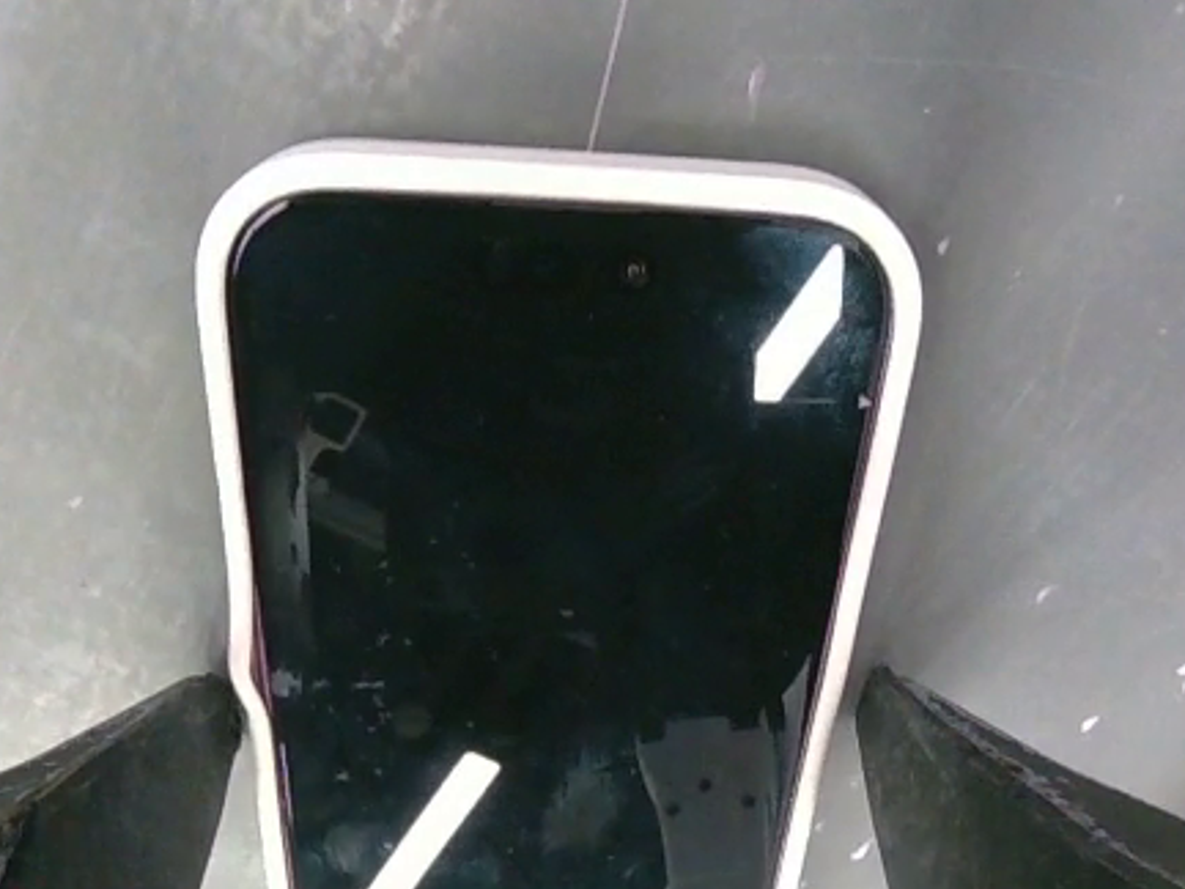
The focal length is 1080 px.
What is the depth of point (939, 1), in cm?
10.7
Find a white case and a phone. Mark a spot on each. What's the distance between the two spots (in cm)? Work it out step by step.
White case: pixel (319, 168), depth ~ 10.5 cm
Phone: pixel (558, 410), depth ~ 11.8 cm
Difference across the image ~ 3.2 cm
Depth difference = 11.8 - 10.5 = 1.3 cm
Straight-line distance = sqrt(difference across the image**2 + depth difference**2) = sqrt(3.2**2 + 1.3**2) = 3.5 cm
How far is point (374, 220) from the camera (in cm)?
10.8
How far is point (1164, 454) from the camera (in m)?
0.133
